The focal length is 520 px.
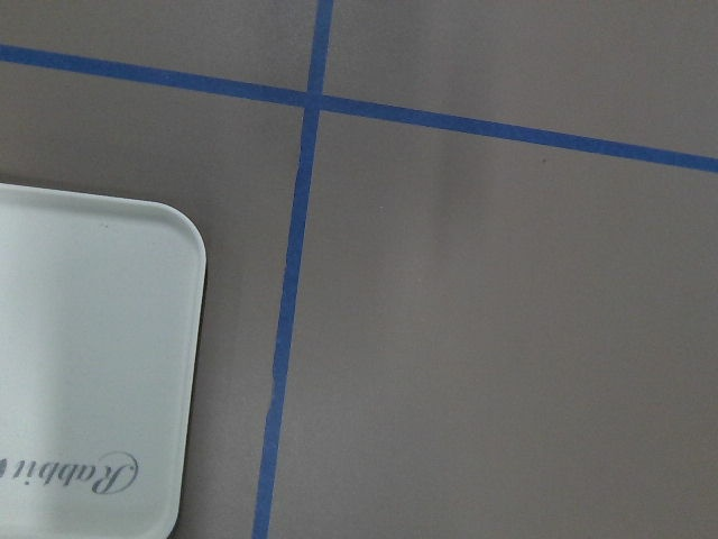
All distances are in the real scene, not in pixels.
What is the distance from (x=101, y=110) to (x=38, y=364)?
0.534 ft

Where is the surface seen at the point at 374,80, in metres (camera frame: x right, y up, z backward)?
(0.010, 0.125, -0.345)

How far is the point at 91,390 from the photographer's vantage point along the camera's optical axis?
32.4cm

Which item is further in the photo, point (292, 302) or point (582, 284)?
point (582, 284)

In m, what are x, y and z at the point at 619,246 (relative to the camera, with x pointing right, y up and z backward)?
(0.187, 0.015, -0.370)

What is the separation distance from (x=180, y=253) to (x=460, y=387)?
0.682ft

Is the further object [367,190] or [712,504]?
[712,504]

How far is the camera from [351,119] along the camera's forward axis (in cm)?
34.4

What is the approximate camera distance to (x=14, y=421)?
31.9cm

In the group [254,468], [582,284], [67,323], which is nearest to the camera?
[67,323]

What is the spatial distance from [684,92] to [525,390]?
0.244 meters

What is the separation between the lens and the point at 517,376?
364 millimetres

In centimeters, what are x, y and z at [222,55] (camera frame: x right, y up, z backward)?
(-8.8, 13.6, -33.2)

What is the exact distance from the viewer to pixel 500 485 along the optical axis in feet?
1.195

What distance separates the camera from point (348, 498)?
351 mm

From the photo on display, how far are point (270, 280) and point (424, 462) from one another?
0.163m

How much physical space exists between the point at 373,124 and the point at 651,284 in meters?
0.231

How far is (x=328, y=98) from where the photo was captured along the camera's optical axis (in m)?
0.341

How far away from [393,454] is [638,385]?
18.6cm

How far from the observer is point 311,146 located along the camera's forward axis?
0.341m

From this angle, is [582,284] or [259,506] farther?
[582,284]

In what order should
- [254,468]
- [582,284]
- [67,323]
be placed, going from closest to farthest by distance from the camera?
[67,323] → [254,468] → [582,284]

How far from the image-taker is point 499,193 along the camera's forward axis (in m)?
0.358
